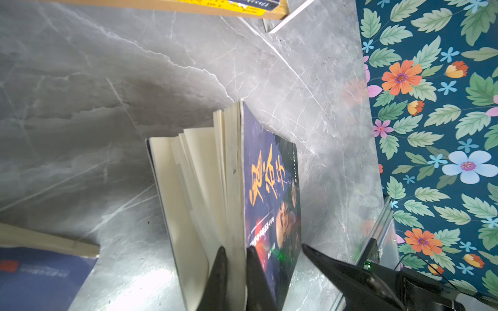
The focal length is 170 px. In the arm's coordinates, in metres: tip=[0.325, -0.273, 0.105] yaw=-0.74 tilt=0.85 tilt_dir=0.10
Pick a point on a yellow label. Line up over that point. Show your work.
Yellow label: pixel (251, 10)
Spot straight below the gripper: (179, 225)
Gap right in the picture: about 0.045 m
Gap up in the picture: about 0.197 m
Picture right, in the arm's axes = (cos(yaw), sin(yaw)) = (cos(-0.74), sin(-0.74)) = (0.738, -0.674)
Picture up, in the arm's axes = (-sin(yaw), cos(yaw)) = (0.674, 0.738)
Move = gap right * picture right + gap up * picture up = 0.045 * (0.738, -0.674) + 0.197 * (0.674, 0.738) = (0.166, 0.115) m
New position = tip + move = (0.325, -0.273) + (0.166, 0.115) = (0.491, -0.158) m
Distance to move = sqrt(0.166^2 + 0.115^2) = 0.202 m
Already lined up (within 0.02 m)? 0.202 >= 0.02, so no
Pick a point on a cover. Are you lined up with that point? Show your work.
Cover: pixel (282, 221)
Spot straight below the gripper: (179, 225)
Gap right in the picture: about 0.094 m
Gap up in the picture: about -0.002 m
Picture right, in the arm's axes = (cos(yaw), sin(yaw)) = (cos(-0.74), sin(-0.74)) = (0.738, -0.674)
Picture up, in the arm's axes = (-sin(yaw), cos(yaw)) = (0.674, 0.738)
Move = gap right * picture right + gap up * picture up = 0.094 * (0.738, -0.674) + (-0.002) * (0.674, 0.738) = (0.068, -0.065) m
New position = tip + move = (0.325, -0.273) + (0.068, -0.065) = (0.393, -0.338) m
Distance to move = sqrt(0.068^2 + (-0.065)^2) = 0.094 m
Lined up (within 0.02 m)? 0.094 >= 0.02, so no
